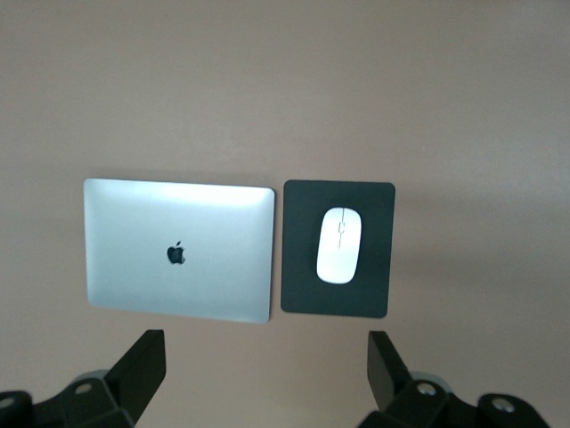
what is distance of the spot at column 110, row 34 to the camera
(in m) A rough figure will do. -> 0.51 m
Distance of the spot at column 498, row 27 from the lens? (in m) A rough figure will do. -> 0.46 m
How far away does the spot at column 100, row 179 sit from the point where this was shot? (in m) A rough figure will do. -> 0.54 m
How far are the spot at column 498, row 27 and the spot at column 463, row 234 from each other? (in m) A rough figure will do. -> 0.29 m
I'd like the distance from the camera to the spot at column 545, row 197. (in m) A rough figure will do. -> 0.49 m
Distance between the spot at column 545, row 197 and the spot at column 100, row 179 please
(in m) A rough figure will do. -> 0.67 m
